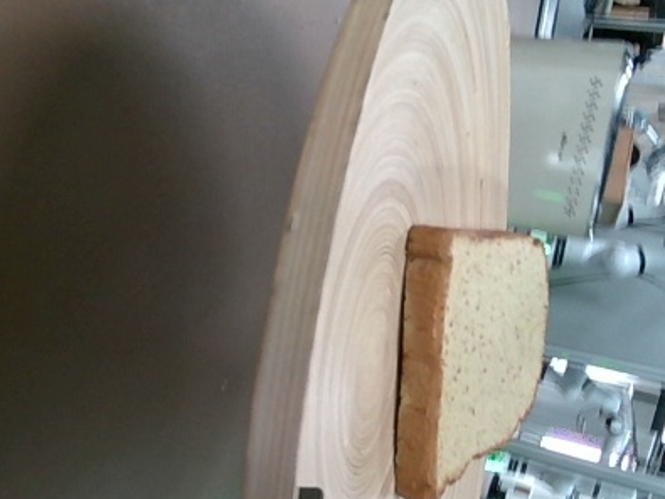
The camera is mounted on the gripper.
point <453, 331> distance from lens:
0.25 meters
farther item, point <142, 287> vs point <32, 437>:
point <142, 287>
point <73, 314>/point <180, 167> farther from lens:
point <180, 167>
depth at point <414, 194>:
0.24 meters
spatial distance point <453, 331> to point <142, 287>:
0.12 meters
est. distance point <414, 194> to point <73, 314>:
0.13 meters
